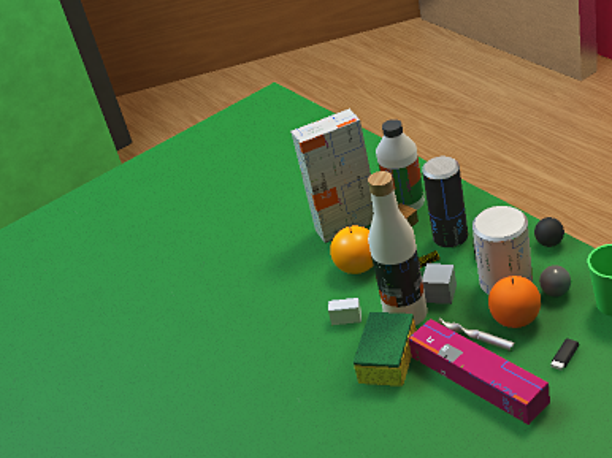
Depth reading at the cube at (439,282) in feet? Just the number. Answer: 4.5
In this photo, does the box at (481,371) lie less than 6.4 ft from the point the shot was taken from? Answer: Yep.
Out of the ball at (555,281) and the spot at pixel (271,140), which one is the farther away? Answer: spot at pixel (271,140)
